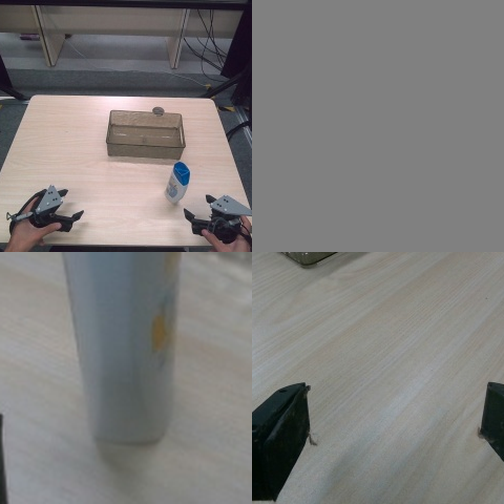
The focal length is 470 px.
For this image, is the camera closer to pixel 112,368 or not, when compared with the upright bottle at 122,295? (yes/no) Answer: No
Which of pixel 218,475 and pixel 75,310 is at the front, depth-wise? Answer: Pixel 75,310
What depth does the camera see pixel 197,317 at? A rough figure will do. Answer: 230 mm
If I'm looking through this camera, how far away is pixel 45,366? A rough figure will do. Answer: 211 mm
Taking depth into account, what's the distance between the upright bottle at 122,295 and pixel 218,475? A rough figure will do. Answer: 82 mm
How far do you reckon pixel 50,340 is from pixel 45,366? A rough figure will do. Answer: 16 mm
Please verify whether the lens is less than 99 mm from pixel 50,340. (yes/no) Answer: No
